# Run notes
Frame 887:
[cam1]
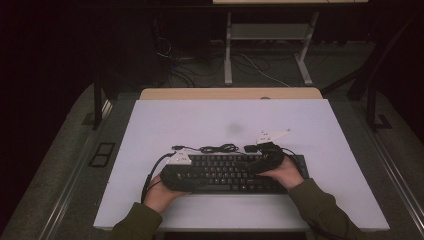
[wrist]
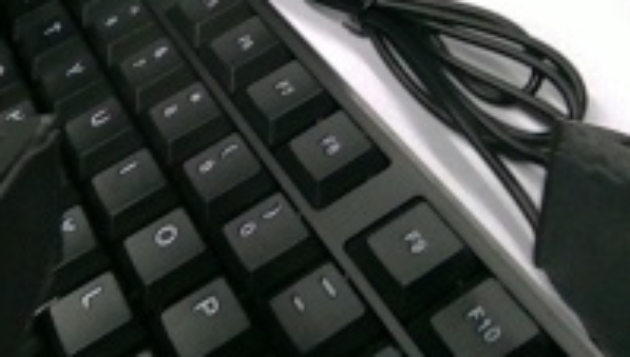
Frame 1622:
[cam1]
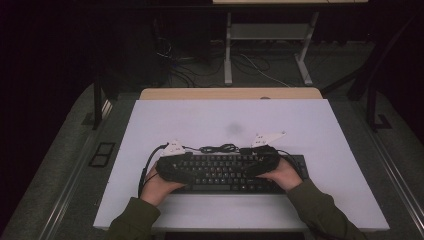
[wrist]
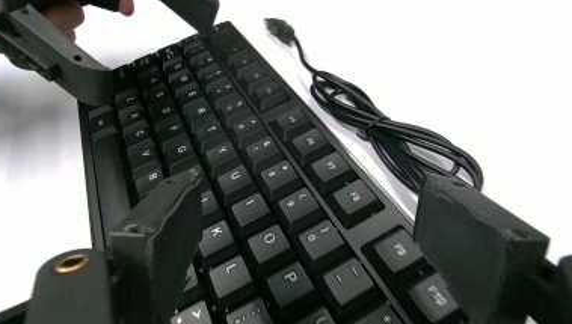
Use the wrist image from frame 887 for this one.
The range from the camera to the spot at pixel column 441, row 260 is 0.132m.
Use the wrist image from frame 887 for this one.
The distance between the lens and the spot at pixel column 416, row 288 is 0.131m.
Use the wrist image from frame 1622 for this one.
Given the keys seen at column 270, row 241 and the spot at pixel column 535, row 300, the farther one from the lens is the keys seen at column 270, row 241.
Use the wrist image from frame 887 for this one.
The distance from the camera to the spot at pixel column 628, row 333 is 0.084m.
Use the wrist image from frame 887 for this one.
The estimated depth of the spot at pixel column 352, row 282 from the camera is 0.136m.
